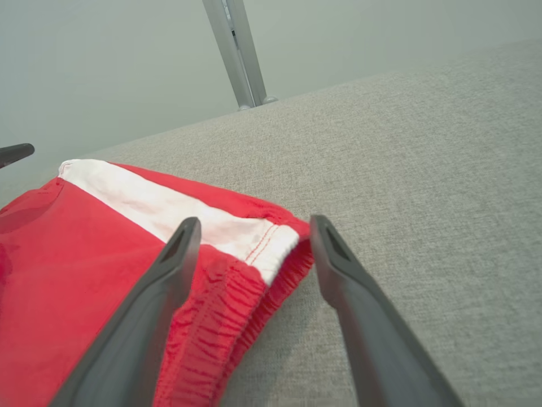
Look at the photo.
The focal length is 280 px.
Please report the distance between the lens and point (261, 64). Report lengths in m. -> Estimated at 0.587 m.
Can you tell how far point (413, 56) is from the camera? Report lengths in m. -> Close to 0.594 m.
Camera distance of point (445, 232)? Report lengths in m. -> About 0.146 m from the camera.
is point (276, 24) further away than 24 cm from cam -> yes
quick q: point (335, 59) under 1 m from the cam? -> yes
